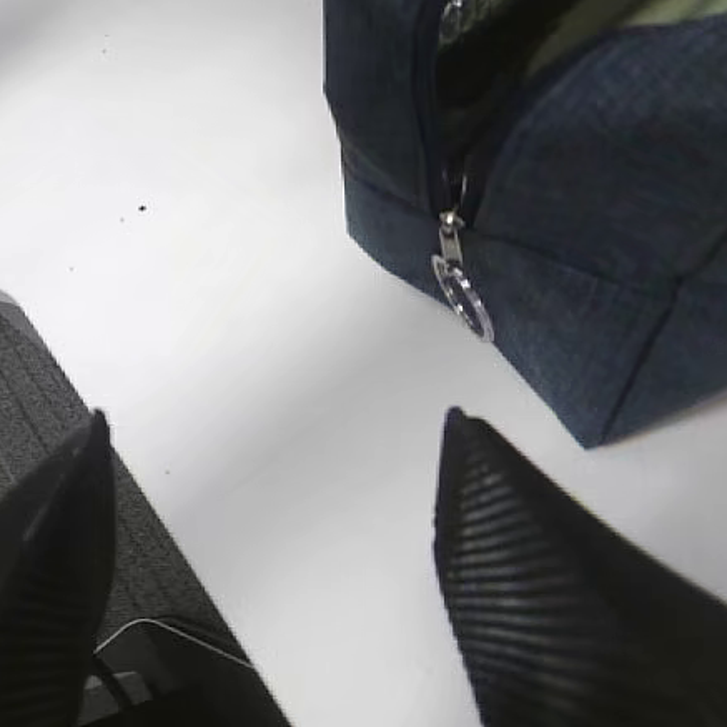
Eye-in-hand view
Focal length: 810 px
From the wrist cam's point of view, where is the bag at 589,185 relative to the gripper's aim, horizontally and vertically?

7.3 cm to the right; 2.0 cm up

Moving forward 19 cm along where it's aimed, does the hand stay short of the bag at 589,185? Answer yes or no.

No

